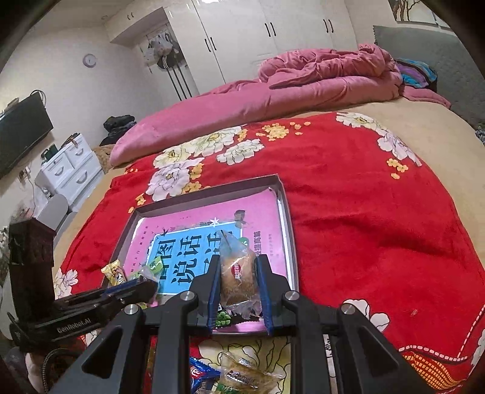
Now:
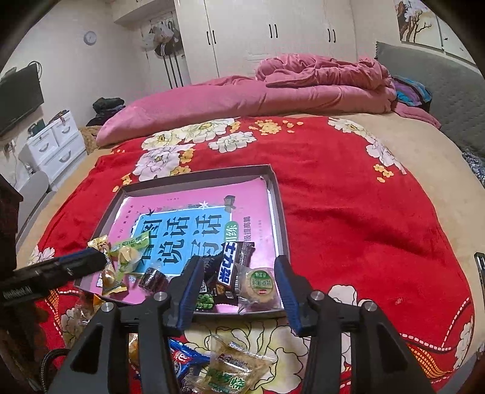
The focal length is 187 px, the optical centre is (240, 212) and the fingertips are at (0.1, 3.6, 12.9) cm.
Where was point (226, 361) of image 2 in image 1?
[234, 378]
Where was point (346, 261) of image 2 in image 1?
[359, 271]
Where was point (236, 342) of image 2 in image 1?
[246, 358]
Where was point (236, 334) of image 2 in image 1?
[247, 351]
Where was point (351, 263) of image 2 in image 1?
[365, 274]
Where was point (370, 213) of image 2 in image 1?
[384, 215]
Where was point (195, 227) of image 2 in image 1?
[206, 246]
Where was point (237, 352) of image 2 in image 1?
[246, 368]
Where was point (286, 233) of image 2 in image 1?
[294, 246]
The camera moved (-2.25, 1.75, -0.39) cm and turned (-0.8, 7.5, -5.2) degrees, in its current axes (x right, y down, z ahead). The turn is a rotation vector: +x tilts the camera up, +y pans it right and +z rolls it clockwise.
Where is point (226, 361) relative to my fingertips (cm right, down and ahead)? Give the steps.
Match in image 1: (234, 378)
Lens distortion: too large to triangulate
Estimated depth ≈ 12.3 cm
Right of the camera ≈ -1.2 cm
Down from the camera ≈ 13.0 cm
From the fingertips = (right, down, depth) − fingertips = (-1.2, 13.0, 12.3) − (0.1, 3.6, 12.9) = (-1.3, 9.4, -0.6) cm
Between the fingers? no
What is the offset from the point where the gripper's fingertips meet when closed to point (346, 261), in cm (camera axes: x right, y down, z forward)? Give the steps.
Match in image 1: (359, 271)
Lens distortion: too large to triangulate
Estimated depth ≈ 19.7 cm
Right of the camera ≈ 13.0 cm
Down from the camera ≈ 6.0 cm
From the fingertips = (right, down, depth) − fingertips = (13.0, 6.0, 19.7) − (0.1, 3.6, 12.9) = (12.9, 2.4, 6.8) cm
Between the fingers? no
